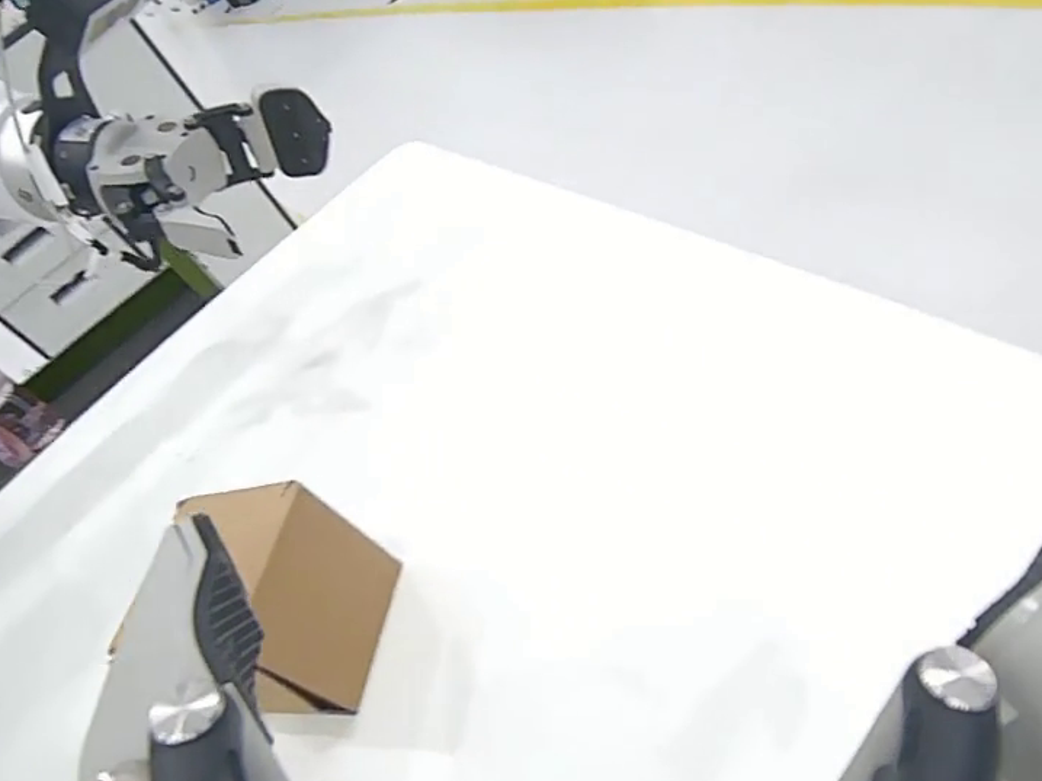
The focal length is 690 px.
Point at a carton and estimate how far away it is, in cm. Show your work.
Pixel: (318, 591)
Opposite edges: (260, 485), (362, 698)
Size in the image = sqrt((362 - 260)^2 + (698 - 485)^2) = 236 px
True size ≈ 11.2 cm
Distance from the camera = focal length * true size / size in the image = 690 * 11.2 / 236 = 32.7 cm
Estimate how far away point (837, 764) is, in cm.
23.2
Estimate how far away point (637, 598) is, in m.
0.301
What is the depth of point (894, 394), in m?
0.308
